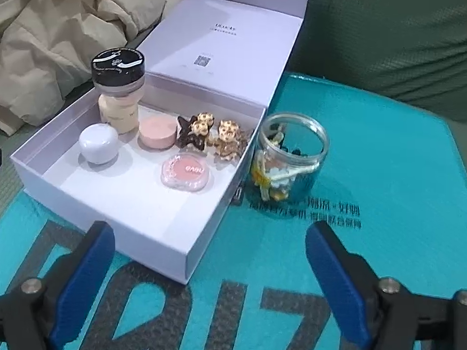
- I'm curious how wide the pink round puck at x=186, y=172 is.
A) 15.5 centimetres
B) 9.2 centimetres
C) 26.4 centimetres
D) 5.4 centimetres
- D
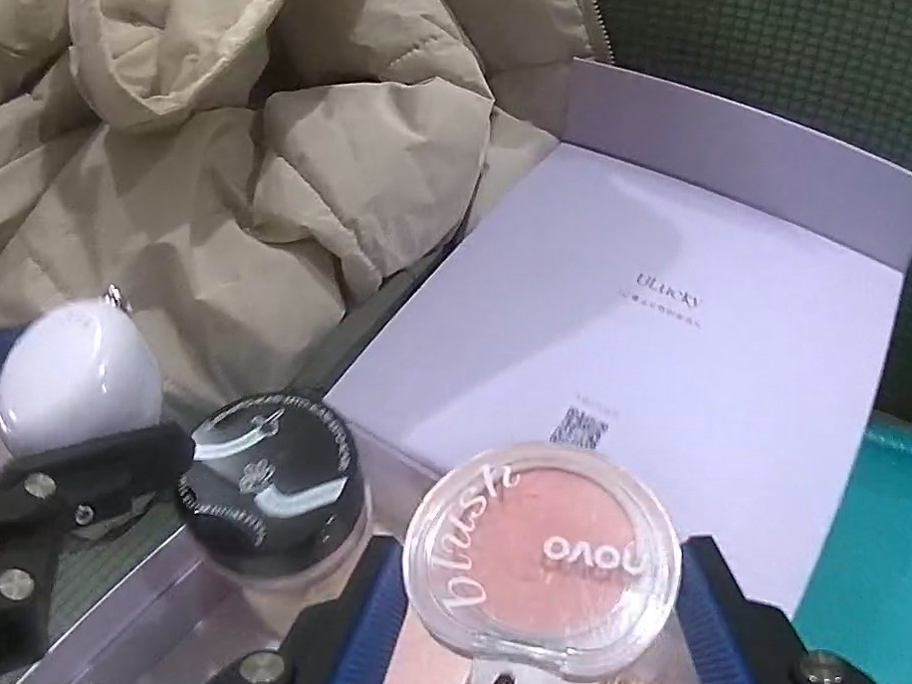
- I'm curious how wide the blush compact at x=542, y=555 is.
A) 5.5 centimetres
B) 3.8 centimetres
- A
